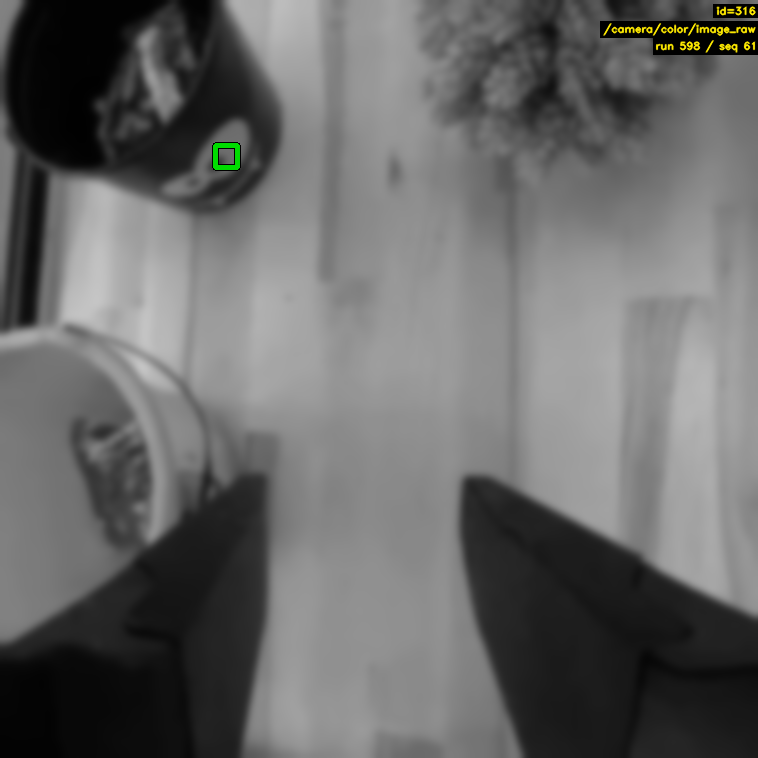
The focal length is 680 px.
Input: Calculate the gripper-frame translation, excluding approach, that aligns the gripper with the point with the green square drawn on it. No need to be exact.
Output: 58 millimeters left; 45 millimeters up
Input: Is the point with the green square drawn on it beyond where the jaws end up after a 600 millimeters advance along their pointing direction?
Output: nope
